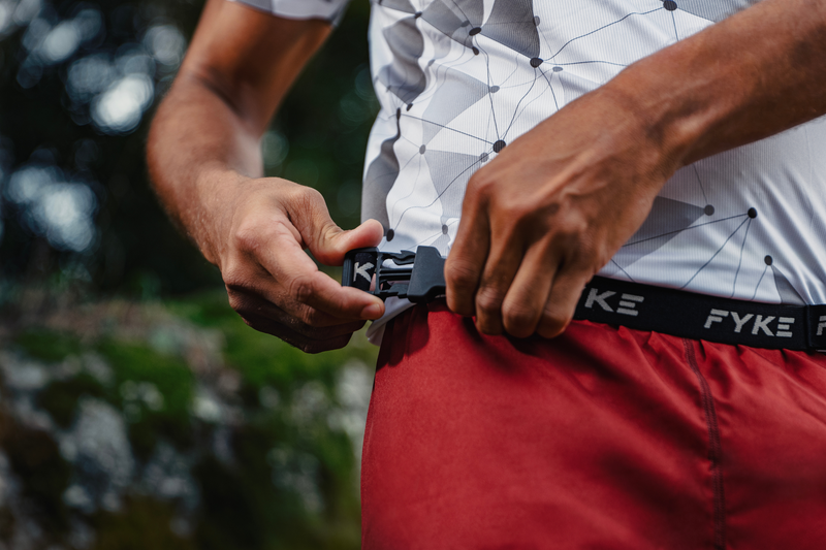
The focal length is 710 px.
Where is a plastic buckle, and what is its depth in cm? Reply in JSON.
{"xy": [395, 273], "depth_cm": 38.2}
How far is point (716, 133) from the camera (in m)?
0.33
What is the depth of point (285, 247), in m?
0.38
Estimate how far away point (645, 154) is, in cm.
31.6
